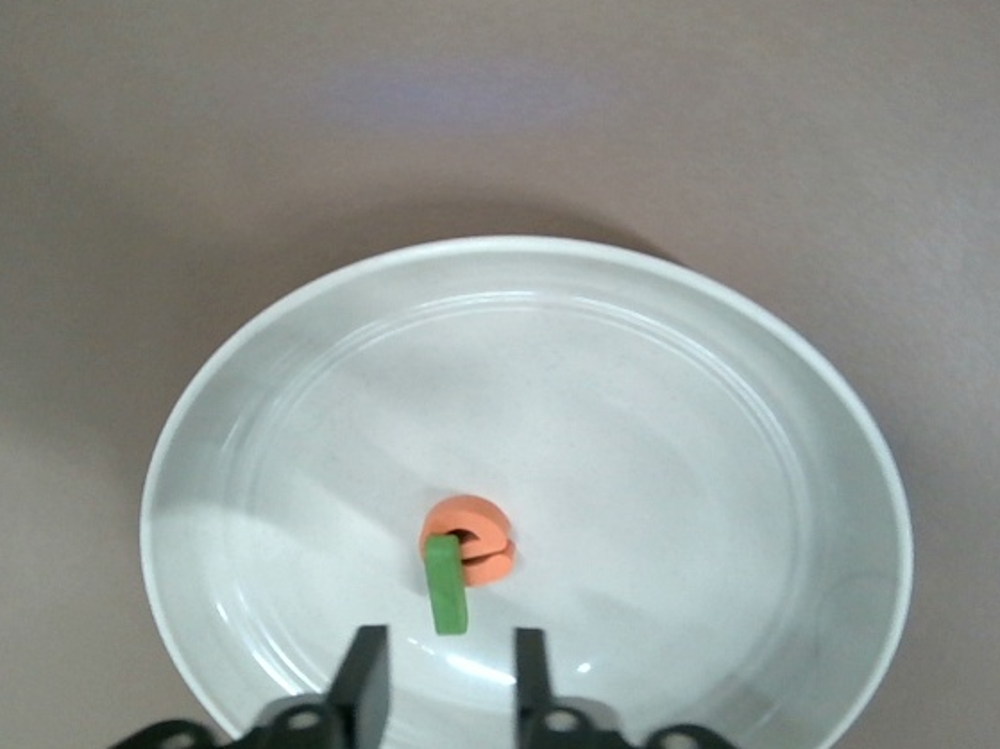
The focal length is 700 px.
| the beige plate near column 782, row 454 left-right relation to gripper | Right |
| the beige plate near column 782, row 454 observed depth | 17.2 cm |
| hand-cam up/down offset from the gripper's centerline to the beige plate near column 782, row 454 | 5.0 cm up |
